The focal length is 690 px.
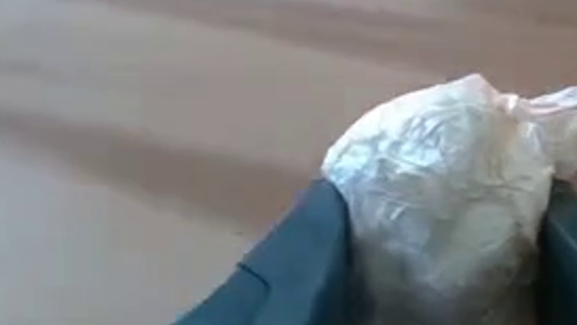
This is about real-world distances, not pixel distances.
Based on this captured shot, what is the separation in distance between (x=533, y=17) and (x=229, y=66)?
70 millimetres

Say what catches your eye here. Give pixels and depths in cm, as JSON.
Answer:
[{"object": "white garlic bulb", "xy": [442, 209], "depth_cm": 8.8}]

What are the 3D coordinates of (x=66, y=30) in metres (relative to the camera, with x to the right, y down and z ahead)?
(-0.057, -0.035, 0.188)

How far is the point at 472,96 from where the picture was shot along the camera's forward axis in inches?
3.73

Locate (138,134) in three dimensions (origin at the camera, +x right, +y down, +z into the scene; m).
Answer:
(-0.034, -0.007, 0.164)

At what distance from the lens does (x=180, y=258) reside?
145 mm

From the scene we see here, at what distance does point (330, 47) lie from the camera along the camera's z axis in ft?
0.506

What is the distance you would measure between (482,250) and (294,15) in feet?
0.299

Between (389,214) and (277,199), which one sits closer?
(389,214)

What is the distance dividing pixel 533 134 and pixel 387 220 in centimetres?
2.4

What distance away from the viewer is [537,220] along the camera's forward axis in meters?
0.089

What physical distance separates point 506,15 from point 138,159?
8.7 centimetres

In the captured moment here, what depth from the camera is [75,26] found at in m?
0.187

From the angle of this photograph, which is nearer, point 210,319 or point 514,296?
point 210,319

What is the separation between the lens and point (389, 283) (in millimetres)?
89

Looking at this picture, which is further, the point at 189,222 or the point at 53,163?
the point at 53,163

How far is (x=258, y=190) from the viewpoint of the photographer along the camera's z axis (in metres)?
0.145

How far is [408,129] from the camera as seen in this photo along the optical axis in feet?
0.308
